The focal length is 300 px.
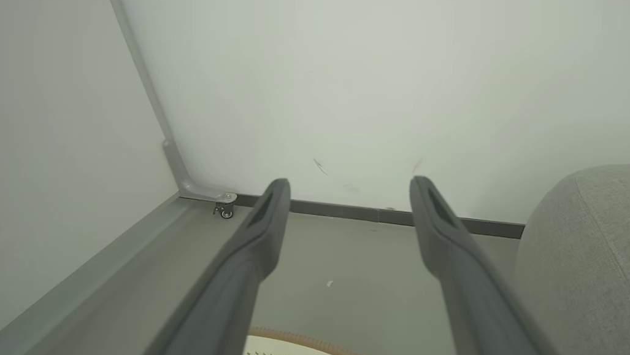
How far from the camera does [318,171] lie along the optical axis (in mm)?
753

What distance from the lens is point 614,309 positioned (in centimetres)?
22.3

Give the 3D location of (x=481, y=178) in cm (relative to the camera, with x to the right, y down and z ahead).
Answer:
(37.7, 0.2, 66.7)

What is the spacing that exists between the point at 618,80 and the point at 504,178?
26.4cm

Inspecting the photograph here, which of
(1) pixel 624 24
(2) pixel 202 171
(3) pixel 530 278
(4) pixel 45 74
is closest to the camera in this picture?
(3) pixel 530 278

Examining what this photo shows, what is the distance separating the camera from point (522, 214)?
676mm

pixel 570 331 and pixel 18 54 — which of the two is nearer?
pixel 570 331

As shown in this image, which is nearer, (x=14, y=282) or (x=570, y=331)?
(x=570, y=331)

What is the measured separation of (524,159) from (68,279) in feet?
3.41

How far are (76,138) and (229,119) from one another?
0.32 metres

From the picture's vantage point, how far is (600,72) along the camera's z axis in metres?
0.54

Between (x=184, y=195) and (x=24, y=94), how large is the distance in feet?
1.30

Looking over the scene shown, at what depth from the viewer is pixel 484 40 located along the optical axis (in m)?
0.57

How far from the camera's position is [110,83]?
75.6cm

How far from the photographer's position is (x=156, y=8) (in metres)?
0.69

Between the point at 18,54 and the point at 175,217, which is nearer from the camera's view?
the point at 18,54

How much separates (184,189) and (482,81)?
77.4cm

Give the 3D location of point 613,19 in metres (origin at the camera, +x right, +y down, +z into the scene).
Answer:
(0.519, -0.277, 0.501)

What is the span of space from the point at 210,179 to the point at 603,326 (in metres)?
0.81

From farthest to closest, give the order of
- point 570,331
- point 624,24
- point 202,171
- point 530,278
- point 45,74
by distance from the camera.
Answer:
point 202,171 → point 45,74 → point 624,24 → point 530,278 → point 570,331

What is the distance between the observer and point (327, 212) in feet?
2.61

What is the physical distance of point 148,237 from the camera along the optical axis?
86.5cm

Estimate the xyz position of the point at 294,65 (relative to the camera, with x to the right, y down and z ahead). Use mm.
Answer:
(-41, -236, 669)
